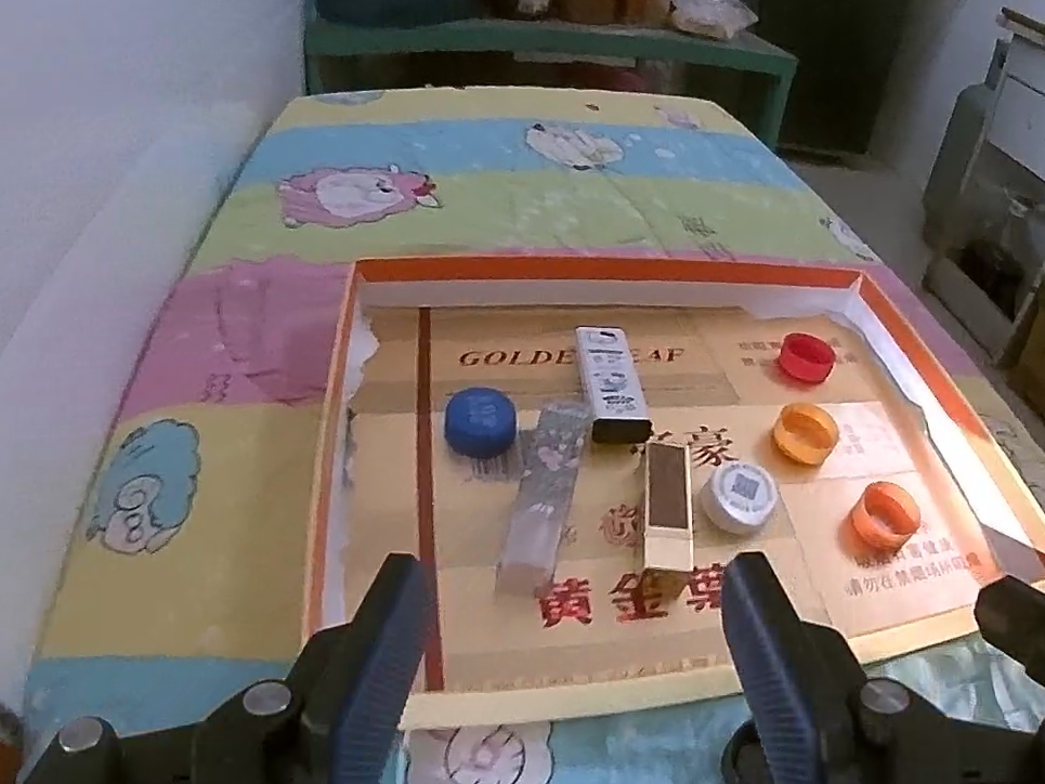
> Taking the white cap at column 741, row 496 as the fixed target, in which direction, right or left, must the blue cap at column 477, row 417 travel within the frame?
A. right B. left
A
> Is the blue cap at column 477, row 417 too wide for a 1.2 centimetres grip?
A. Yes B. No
A
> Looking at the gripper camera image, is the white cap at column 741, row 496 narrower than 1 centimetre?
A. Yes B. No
B
